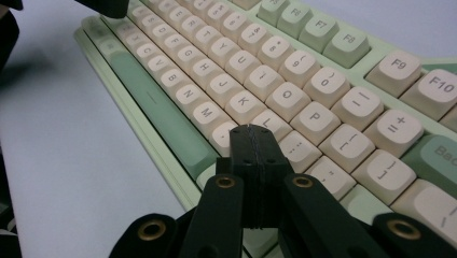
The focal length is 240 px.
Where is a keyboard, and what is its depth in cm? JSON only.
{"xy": [210, 66], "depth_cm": 14.7}
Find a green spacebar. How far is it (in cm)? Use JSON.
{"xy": [192, 149], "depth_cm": 12.3}
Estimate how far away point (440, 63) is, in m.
0.116
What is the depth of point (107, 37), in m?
0.189
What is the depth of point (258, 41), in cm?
14.4
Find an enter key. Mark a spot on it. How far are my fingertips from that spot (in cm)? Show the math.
Where the fingertips would meet: pixel (246, 142), depth ≈ 11.2 cm
Enter key: pixel (430, 158), depth ≈ 9.3 cm
Ahead = object depth − fingertip depth = 9.3 − 11.2 = -1.9 cm
Right of the fingertips ≈ 7.2 cm
Down from the fingertips ≈ 0.5 cm
Distance = √(ahead² + right² + down²) = √((-1.9)² + 7.2² + 0.5²) = 7.5 cm
